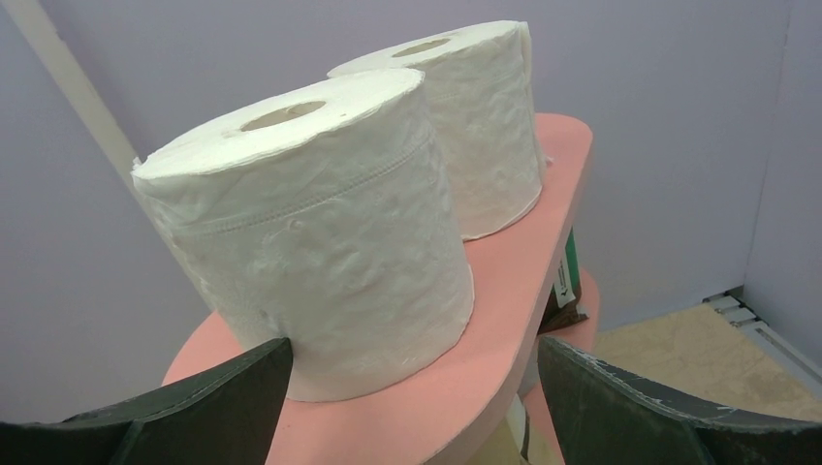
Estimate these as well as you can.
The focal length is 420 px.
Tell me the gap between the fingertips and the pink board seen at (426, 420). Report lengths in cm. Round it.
approximately 3 cm
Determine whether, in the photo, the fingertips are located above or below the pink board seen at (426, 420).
above
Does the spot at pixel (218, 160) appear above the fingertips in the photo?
yes
